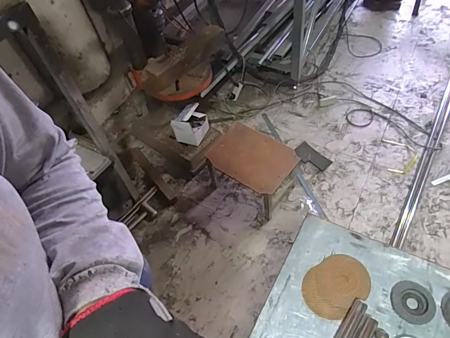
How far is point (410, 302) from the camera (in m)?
0.486
